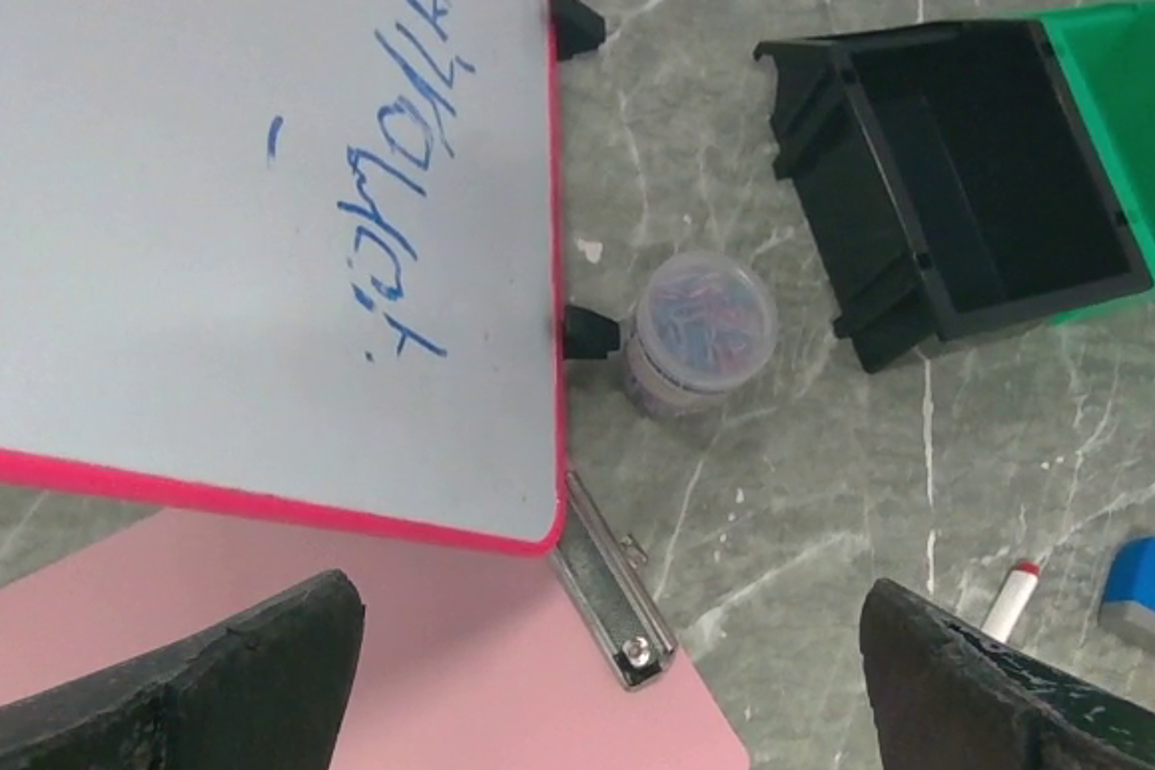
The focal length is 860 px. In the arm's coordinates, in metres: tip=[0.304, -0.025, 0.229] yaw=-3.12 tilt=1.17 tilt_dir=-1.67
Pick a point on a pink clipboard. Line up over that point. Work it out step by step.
Pink clipboard: at (499, 753)
Where the gripper would land: (482, 658)
Gap right in the picture: about 0.009 m
Gap up in the picture: about -0.037 m
Picture right, in the arm's axes = (cos(yaw), sin(yaw)) = (cos(-3.12), sin(-3.12)) = (-1.000, -0.022)
Picture up, in the arm's axes = (-sin(yaw), cos(yaw)) = (0.022, -1.000)
Move = gap right * picture right + gap up * picture up = 0.009 * (-1.000, -0.022) + (-0.037) * (0.022, -1.000) = (-0.010, 0.037) m
New position = tip + move = (0.304, -0.025) + (-0.010, 0.037) = (0.294, 0.012) m
Distance to move = sqrt((-0.010)^2 + 0.037^2) = 0.038 m
Lined up before moving (within 0.02 m)? 0.038 >= 0.02, so no
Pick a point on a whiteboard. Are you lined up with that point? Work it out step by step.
Whiteboard: at (176, 260)
Where the gripper would land: (482, 658)
Gap right in the picture: about -0.089 m
Gap up in the picture: about 0.076 m
Picture right, in the arm's axes = (cos(yaw), sin(yaw)) = (cos(-3.12), sin(-3.12)) = (-1.000, -0.022)
Picture up, in the arm's axes = (-sin(yaw), cos(yaw)) = (0.022, -1.000)
Move = gap right * picture right + gap up * picture up = -0.089 * (-1.000, -0.022) + 0.076 * (0.022, -1.000) = (0.091, -0.074) m
New position = tip + move = (0.304, -0.025) + (0.091, -0.074) = (0.395, -0.099) m
Distance to move = sqrt(0.091^2 + (-0.074)^2) = 0.117 m
Lined up (within 0.02 m)? 0.117 >= 0.02, so no
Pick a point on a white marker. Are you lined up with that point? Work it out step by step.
White marker: at (1022, 577)
Where the gripper would land: (482, 658)
Gap right in the picture: about 0.259 m
Gap up in the picture: about 0.044 m
Picture right, in the arm's axes = (cos(yaw), sin(yaw)) = (cos(-3.12), sin(-3.12)) = (-1.000, -0.022)
Picture up, in the arm's axes = (-sin(yaw), cos(yaw)) = (0.022, -1.000)
Move = gap right * picture right + gap up * picture up = 0.259 * (-1.000, -0.022) + 0.044 * (0.022, -1.000) = (-0.258, -0.050) m
New position = tip + move = (0.304, -0.025) + (-0.258, -0.050) = (0.046, -0.075) m
Distance to move = sqrt((-0.258)^2 + (-0.050)^2) = 0.263 m
Lined up (within 0.02 m)? 0.263 >= 0.02, so no
